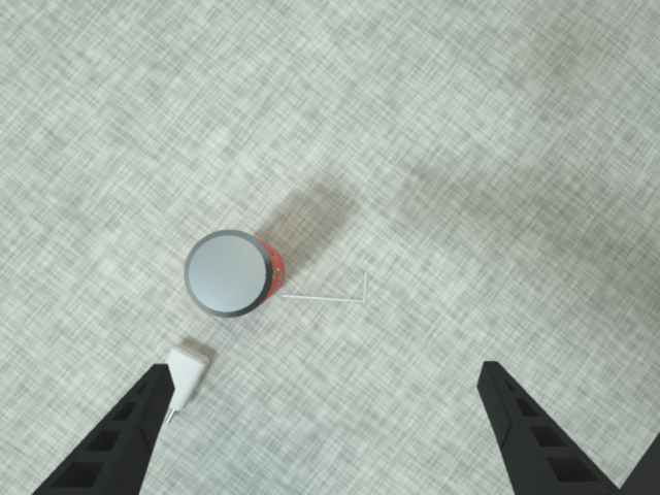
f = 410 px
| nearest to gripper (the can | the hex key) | The can |
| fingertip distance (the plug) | 10.2 inches |
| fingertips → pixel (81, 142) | 14.0 inches |
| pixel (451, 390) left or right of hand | Right |
